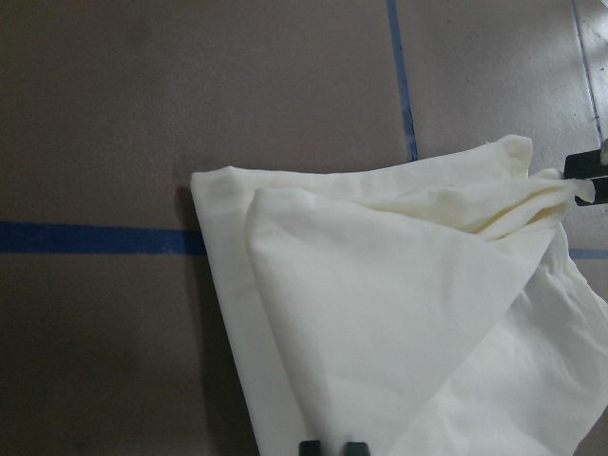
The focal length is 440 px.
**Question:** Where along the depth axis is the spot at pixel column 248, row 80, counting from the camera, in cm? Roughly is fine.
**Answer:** 25 centimeters

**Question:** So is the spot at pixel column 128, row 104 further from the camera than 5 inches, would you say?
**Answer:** yes

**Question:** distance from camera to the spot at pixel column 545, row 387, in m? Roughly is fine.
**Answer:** 0.31 meters

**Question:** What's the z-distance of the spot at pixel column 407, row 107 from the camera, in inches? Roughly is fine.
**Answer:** 14 inches

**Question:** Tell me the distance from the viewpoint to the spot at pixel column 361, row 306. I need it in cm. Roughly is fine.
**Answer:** 22 centimeters

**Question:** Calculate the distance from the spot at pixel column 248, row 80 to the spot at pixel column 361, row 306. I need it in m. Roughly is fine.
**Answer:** 0.14 meters

